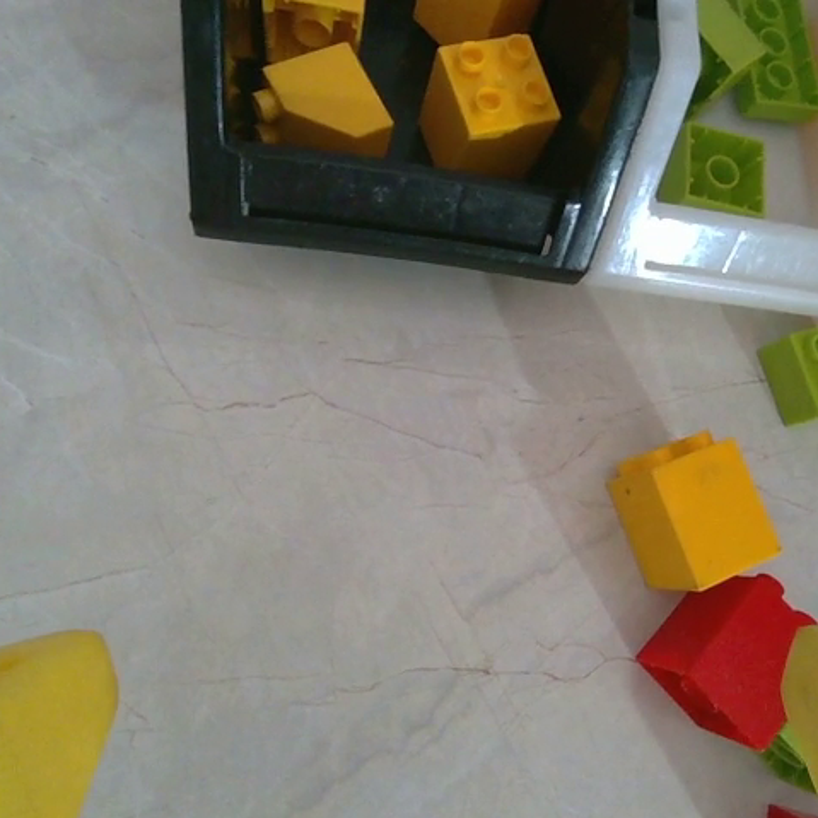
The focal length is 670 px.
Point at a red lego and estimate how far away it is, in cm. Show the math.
Pixel: (716, 653)
Opposite edges: (690, 716), (783, 600)
Size in the image = sqrt((783 - 690)^2 + (716 - 600)^2) = 149 px
Physical size ≈ 4.7 cm
Distance from the camera = focal length * physical size / size in the image = 670 * 4.7 / 149 = 21.1 cm
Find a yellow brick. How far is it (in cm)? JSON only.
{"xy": [489, 120], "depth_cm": 20.4}
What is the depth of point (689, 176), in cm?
23.6
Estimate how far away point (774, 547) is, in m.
0.20
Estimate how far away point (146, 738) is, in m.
0.18
